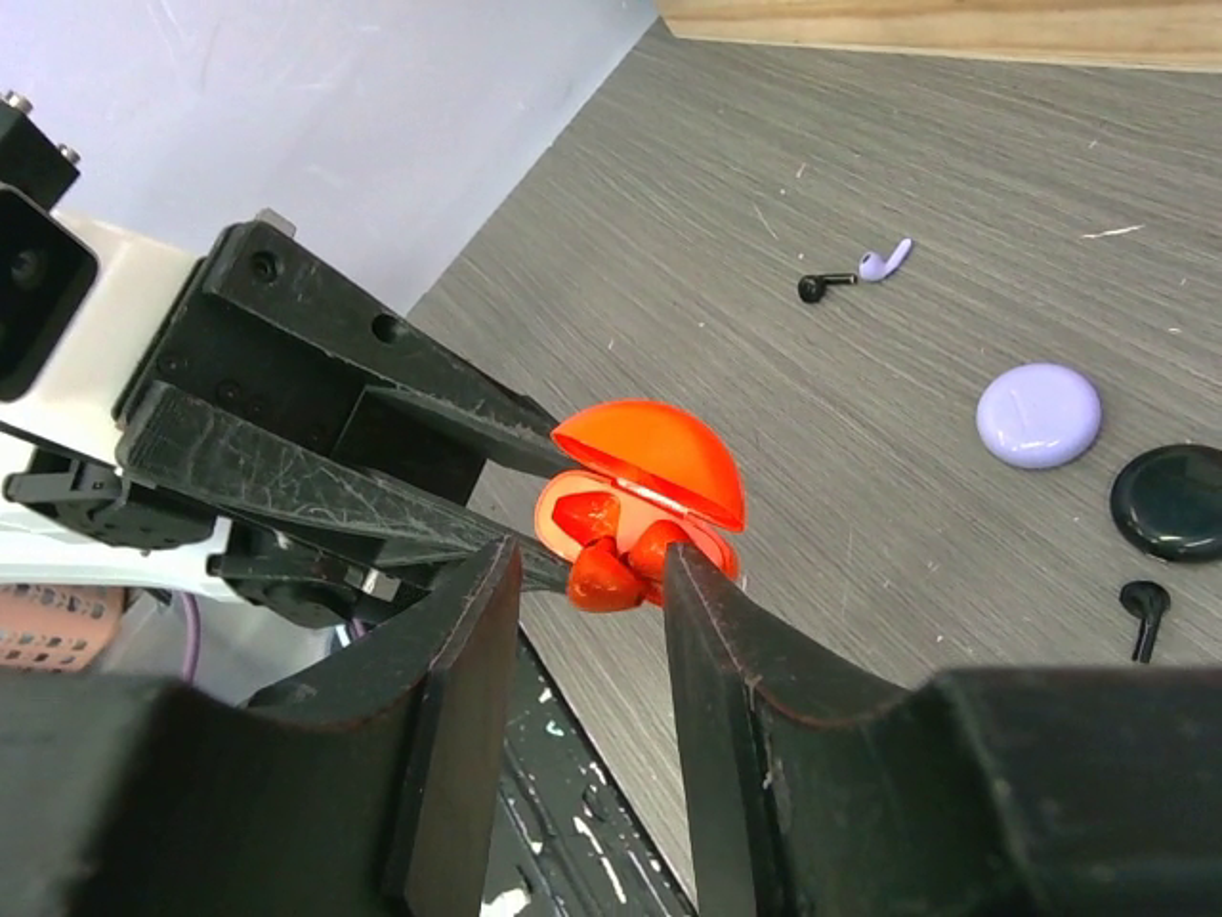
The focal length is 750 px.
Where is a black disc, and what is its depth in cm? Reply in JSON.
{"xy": [1169, 491], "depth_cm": 29.3}
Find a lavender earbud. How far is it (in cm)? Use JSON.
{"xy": [871, 268], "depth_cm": 41.4}
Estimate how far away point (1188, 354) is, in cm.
32.3
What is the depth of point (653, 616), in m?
0.42
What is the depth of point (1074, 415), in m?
0.32
